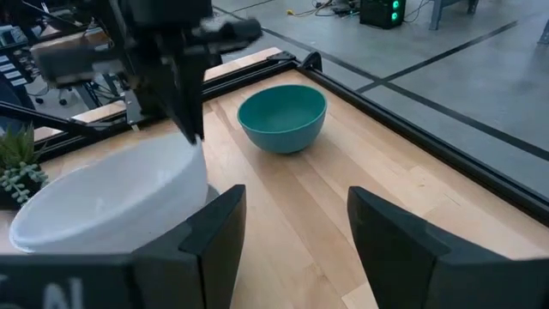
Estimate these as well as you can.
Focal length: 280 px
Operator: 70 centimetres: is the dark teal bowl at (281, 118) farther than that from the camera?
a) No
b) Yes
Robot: a
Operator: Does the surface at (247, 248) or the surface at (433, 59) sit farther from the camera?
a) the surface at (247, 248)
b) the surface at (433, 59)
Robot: b
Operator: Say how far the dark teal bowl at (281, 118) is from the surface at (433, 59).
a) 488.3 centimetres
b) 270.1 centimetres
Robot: b
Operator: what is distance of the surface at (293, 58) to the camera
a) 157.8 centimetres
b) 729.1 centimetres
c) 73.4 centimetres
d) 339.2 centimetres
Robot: c
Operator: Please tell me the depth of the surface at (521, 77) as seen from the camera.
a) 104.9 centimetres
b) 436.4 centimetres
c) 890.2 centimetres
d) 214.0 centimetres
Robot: d
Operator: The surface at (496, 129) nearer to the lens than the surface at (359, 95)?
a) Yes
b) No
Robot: b
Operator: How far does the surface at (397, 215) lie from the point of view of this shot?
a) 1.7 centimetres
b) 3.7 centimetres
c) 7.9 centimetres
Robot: c
